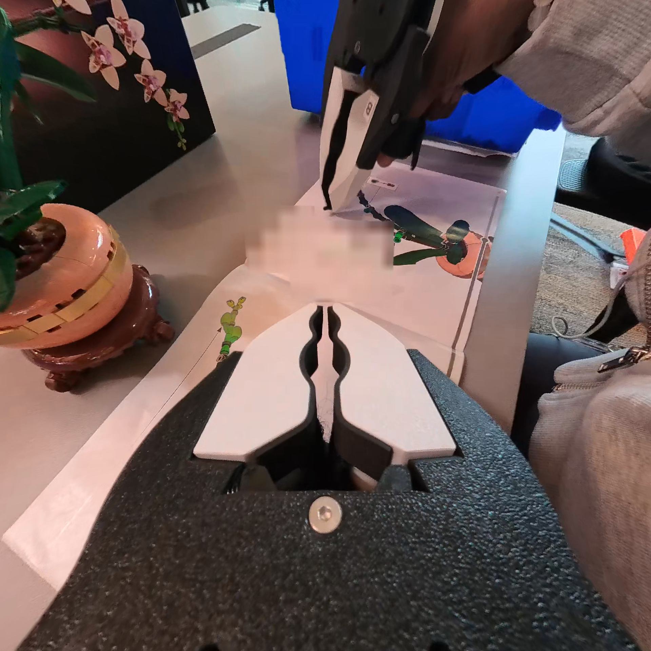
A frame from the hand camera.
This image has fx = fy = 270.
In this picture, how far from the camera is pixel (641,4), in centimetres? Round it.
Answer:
14 cm from the camera.
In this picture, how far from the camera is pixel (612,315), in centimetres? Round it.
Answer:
35 cm from the camera.
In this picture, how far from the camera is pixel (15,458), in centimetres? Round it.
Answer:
15 cm from the camera.
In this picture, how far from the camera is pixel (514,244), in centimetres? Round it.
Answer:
23 cm from the camera.
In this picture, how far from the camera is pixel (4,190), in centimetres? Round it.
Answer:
12 cm from the camera.
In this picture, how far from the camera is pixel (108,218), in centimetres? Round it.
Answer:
25 cm from the camera.
